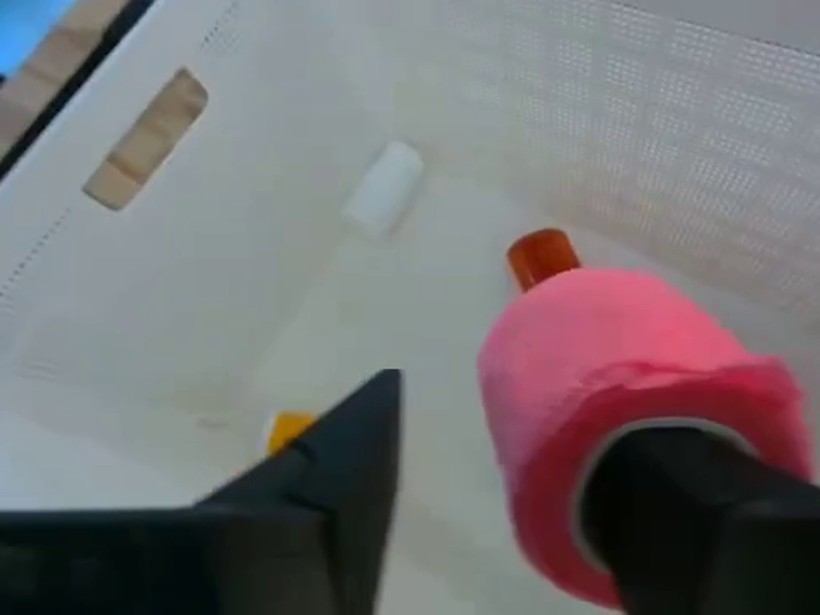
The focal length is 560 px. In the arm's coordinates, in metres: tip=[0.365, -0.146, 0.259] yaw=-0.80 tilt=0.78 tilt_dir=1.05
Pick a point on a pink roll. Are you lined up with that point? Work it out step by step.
Pink roll: pixel (636, 410)
Going straight down, the gripper lands at: (575, 491)
Error right in the picture ≈ 0.024 m
Error up in the picture ≈ -0.007 m (as if seen from straight overhead; perspective puts the point's pixel above the landing spot)
Picture right, in the arm's axes = (cos(yaw), sin(yaw)) = (cos(-0.80), sin(-0.80)) = (0.697, -0.717)
Picture up, in the arm's axes = (-sin(yaw), cos(yaw)) = (0.717, 0.697)
Move = error right × picture right + error up × picture up = 0.024 × (0.697, -0.717) + (-0.007) × (0.717, 0.697) = (0.012, -0.022) m
Goal = tip + move = (0.365, -0.146) + (0.012, -0.022) = (0.377, -0.168) m
Length of the move = √(0.012² + (-0.022)²) = 0.025 m
Lined up (within 0.02 m)? 0.025 ≥ 0.02, so no
